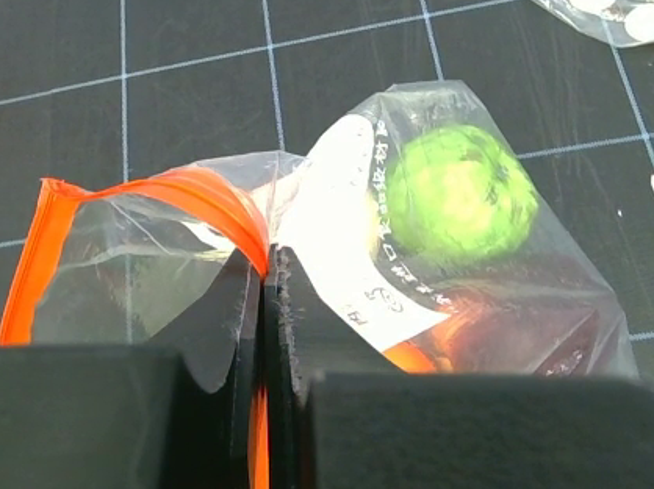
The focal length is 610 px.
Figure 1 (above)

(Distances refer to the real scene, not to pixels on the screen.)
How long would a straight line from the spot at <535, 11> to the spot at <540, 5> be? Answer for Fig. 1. 0.2 inches.
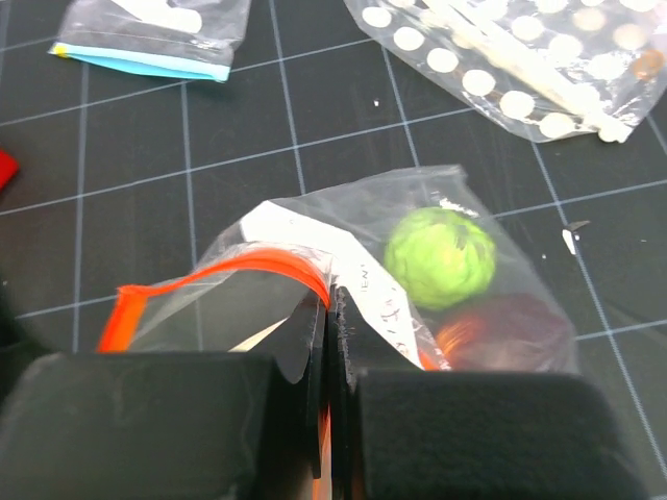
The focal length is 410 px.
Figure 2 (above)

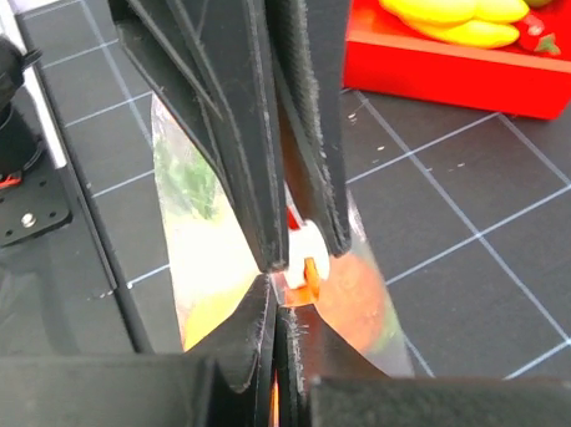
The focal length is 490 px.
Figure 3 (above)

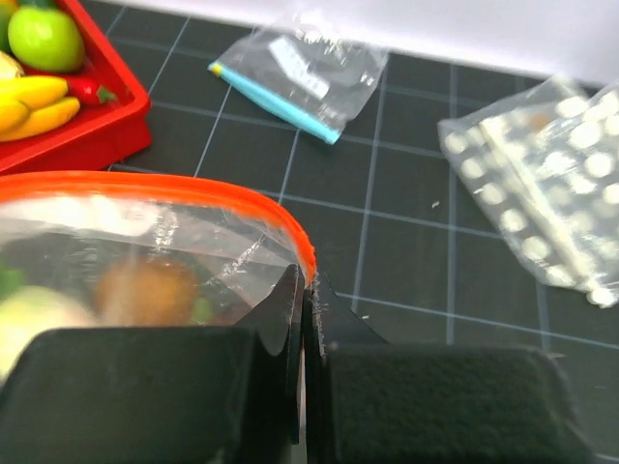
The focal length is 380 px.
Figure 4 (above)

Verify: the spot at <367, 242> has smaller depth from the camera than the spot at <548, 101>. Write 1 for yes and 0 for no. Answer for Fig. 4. 1
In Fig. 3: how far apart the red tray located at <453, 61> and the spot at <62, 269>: 15.4 inches.
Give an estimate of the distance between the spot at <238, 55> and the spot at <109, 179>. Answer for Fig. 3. 16.4 inches.
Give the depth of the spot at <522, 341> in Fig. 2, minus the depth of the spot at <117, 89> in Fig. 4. -7.5 inches.
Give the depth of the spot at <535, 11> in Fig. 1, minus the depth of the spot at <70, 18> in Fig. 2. -2.4 inches.
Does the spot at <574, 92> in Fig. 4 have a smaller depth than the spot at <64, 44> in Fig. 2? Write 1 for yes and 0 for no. 0
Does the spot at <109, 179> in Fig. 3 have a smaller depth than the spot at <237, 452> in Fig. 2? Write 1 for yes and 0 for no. 0
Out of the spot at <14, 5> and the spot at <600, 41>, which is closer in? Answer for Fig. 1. The spot at <600, 41>.
